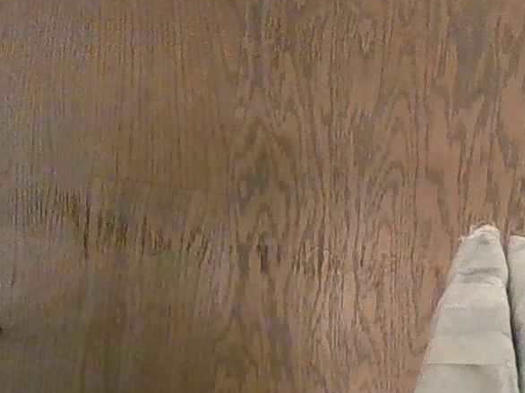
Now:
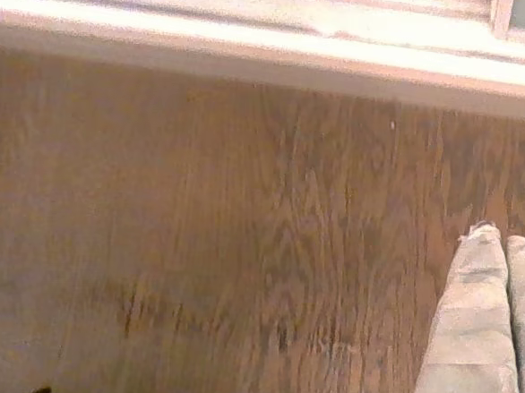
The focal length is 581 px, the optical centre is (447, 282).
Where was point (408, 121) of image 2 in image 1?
out of view
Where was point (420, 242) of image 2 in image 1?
[420, 144]
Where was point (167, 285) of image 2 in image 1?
[125, 196]
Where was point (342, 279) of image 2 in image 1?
[329, 189]
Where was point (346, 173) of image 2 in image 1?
[328, 56]
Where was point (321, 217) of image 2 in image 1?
[300, 112]
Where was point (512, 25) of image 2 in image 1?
out of view
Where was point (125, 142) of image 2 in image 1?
[52, 15]
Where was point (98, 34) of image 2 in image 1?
out of view
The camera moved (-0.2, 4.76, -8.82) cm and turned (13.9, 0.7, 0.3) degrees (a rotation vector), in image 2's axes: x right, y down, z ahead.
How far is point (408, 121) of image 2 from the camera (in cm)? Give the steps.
Match in image 1: out of view, so can't triangulate
Estimated depth ≈ 62.9 cm
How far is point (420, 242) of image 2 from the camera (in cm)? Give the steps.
Match in image 1: (420, 144)
Lens distortion: small
Corrected for the turn = (420, 144) rotated by (-13.9, -0.7, -0.3) degrees = (413, 288)
Parallax in y = 288 - 242 = 46 px
Pixels from centre = 288 - 282 = 6 px
Depth = (focal length · move down - pixels from centre · move ahead) / parallax = (581 · 4.76 - 6 · (-8.82)) / 46 = (2765.56 - (-52.92)) / 46 = 2818.48 / 46 = 61.3 cm
